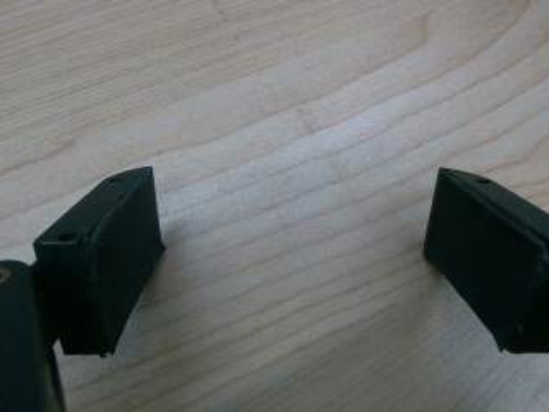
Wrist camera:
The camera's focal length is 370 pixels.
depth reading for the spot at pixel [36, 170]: 11.8 cm
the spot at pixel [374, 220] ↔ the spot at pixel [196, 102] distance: 7.3 cm
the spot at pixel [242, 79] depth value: 13.5 cm
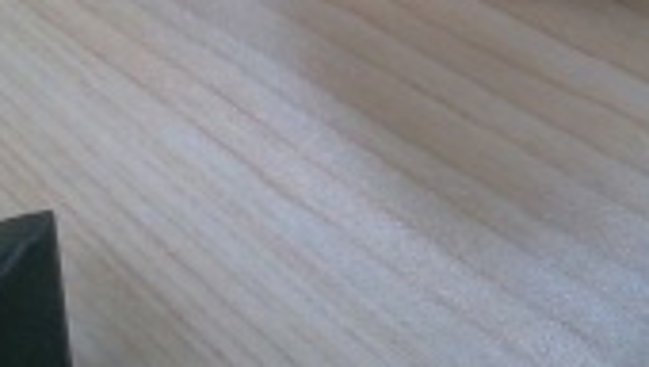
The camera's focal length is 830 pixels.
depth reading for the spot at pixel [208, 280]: 10.8 cm
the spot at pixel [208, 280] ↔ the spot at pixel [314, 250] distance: 1.4 cm
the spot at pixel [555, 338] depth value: 10.4 cm
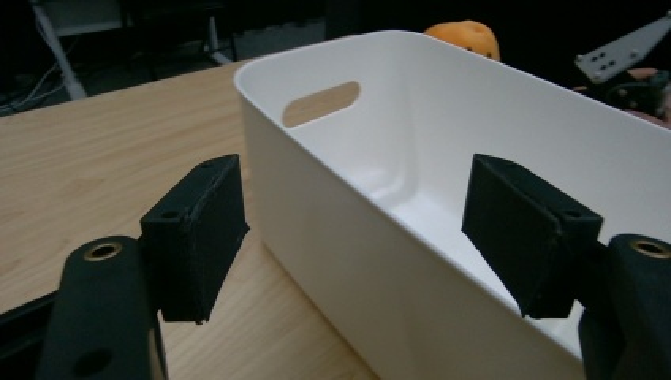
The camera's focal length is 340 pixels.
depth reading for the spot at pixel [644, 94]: 32.7 cm
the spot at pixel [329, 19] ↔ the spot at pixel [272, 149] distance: 163.7 cm
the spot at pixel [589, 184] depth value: 23.4 cm
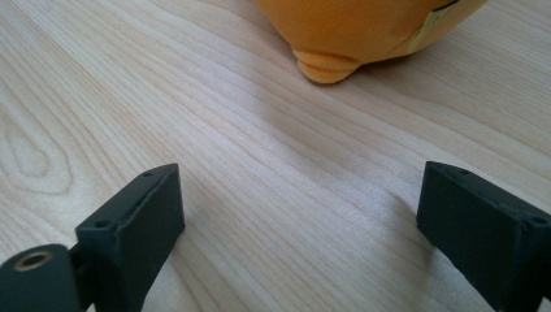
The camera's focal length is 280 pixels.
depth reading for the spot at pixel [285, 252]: 9.6 cm
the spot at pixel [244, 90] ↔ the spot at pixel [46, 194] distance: 8.9 cm
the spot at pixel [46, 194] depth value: 10.5 cm
